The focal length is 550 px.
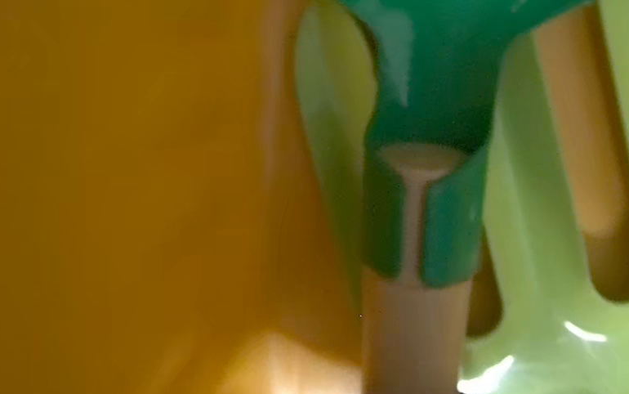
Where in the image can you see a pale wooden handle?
(408,323)

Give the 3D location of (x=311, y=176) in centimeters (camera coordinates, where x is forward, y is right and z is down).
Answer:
(10.3, 0.0, -0.4)

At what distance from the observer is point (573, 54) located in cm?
9.1

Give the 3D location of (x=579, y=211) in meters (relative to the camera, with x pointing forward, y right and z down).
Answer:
(0.097, 0.050, 0.002)

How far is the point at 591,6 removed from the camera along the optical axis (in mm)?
87

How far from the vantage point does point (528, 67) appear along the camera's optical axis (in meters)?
0.089

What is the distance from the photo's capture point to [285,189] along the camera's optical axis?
10.5 centimetres

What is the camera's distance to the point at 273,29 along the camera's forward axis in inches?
3.81

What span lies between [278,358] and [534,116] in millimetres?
65

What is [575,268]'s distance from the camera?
0.305 ft

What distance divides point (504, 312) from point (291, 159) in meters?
0.046

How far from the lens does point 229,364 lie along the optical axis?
10.7cm

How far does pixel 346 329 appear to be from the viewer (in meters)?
0.111

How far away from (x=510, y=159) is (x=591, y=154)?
1.7cm

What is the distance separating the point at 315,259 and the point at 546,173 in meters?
0.045
